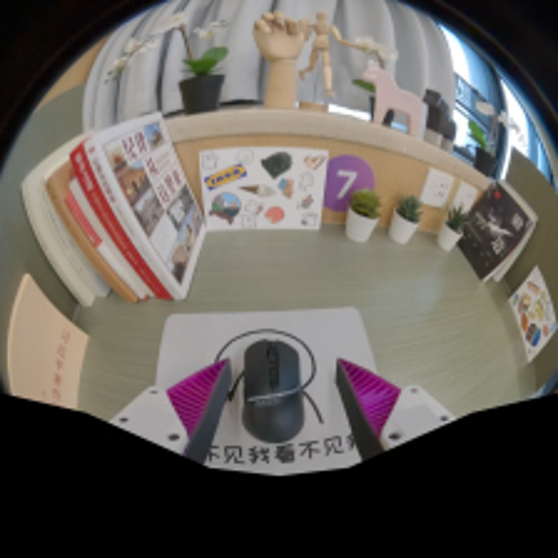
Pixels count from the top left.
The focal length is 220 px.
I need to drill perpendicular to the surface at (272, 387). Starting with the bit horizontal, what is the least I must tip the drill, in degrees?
74 degrees
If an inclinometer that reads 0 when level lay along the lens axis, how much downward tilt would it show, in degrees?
49 degrees
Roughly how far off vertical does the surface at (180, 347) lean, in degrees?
90 degrees
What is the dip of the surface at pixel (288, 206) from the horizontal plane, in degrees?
81 degrees
